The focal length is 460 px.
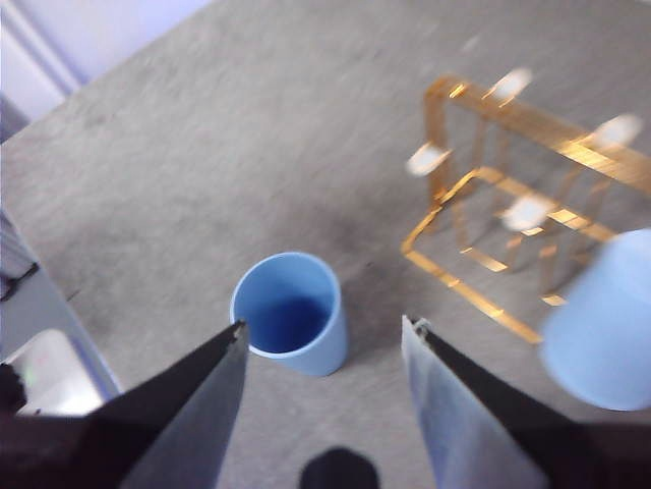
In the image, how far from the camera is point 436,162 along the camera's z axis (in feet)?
1.117

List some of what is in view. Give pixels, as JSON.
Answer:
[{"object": "rack", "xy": [539, 128]}]

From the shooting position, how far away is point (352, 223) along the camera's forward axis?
0.486 m

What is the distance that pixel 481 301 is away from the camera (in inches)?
16.32

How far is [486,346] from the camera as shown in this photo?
393 millimetres

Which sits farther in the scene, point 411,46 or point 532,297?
point 411,46

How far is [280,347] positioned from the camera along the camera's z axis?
40.0cm

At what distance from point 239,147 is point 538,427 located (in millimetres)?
545

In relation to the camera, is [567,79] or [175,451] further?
[567,79]

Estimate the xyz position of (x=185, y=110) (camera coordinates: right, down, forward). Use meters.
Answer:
(-0.204, -0.182, 0.633)

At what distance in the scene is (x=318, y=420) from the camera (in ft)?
1.278

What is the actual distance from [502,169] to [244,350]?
0.427 m

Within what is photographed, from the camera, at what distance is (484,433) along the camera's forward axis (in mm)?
87

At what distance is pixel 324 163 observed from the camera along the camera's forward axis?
21.14 inches

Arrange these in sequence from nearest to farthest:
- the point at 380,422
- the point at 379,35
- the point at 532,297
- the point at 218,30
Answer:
1. the point at 380,422
2. the point at 532,297
3. the point at 379,35
4. the point at 218,30

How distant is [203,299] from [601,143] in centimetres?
37.2

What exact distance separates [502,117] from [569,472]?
30.1 centimetres

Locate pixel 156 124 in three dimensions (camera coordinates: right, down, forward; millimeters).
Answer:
(-242, -162, 629)
